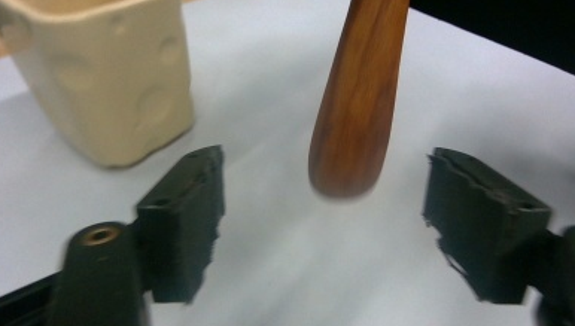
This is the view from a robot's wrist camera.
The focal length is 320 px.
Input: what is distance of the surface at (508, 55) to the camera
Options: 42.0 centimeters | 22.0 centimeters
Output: 42.0 centimeters
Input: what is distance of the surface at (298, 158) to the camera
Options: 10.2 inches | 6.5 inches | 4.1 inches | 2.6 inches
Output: 10.2 inches
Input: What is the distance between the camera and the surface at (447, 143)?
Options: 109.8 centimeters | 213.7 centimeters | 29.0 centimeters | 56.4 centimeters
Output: 29.0 centimeters
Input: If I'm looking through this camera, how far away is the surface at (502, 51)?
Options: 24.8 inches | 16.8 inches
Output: 16.8 inches
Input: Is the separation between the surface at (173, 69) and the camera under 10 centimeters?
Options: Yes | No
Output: No
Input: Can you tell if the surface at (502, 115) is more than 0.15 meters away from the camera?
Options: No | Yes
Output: Yes
